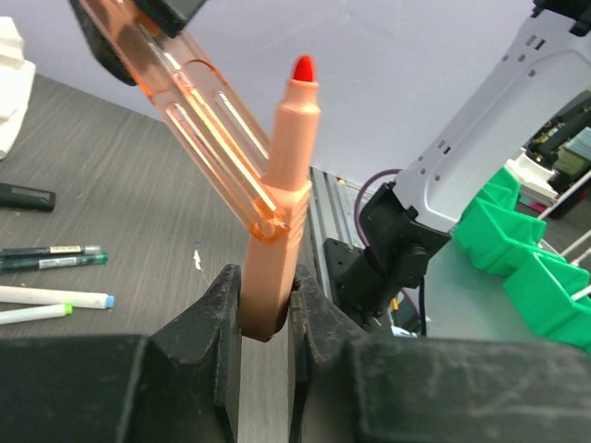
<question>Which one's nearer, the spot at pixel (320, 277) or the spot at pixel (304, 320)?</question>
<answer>spot at pixel (304, 320)</answer>
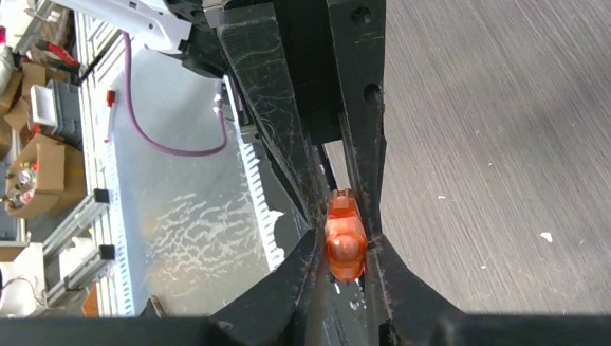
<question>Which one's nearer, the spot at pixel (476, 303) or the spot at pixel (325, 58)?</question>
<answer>spot at pixel (325, 58)</answer>
